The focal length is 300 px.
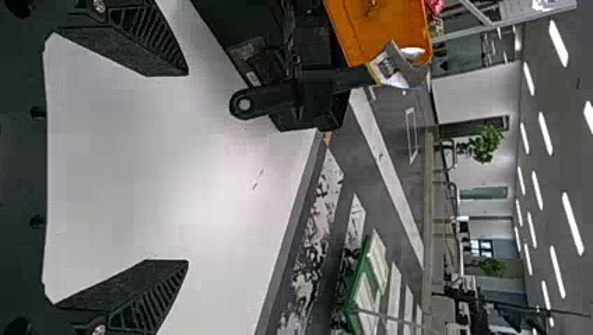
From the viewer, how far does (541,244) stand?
27.313 ft

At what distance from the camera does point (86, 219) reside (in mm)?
334

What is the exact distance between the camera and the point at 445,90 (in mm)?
9869

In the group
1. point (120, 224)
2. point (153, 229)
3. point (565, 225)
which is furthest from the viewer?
point (565, 225)

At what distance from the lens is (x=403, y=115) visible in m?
5.959

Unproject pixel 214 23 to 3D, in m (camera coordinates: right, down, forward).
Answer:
(-0.146, -0.242, 0.510)

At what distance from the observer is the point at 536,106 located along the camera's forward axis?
7558mm

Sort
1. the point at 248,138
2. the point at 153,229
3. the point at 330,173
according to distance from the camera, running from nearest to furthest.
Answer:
1. the point at 153,229
2. the point at 248,138
3. the point at 330,173

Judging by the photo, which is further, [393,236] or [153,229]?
[393,236]

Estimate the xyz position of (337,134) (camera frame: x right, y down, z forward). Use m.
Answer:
(0.356, -0.307, 2.966)

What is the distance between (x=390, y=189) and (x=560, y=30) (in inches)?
176.59

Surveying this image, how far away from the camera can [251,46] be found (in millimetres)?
522

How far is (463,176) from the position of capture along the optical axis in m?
11.290

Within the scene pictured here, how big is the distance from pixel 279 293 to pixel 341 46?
163.5 centimetres

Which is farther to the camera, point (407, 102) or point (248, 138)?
point (407, 102)

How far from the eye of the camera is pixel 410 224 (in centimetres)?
559.9

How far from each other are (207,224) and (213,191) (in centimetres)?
5.3

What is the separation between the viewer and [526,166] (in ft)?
30.446

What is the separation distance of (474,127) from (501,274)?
19.906 feet

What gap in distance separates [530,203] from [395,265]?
24.523 ft

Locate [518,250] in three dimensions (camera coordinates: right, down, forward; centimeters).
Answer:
(827.0, 322.8, 1147.6)

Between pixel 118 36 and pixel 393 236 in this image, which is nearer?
pixel 118 36

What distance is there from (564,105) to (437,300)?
4.456m
